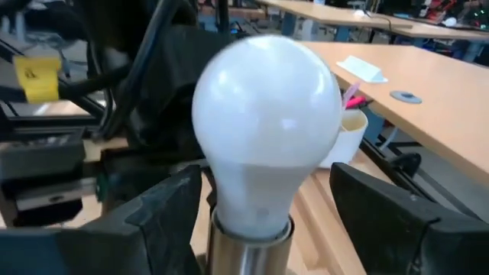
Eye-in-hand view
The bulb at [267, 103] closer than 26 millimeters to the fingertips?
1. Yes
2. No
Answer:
2.
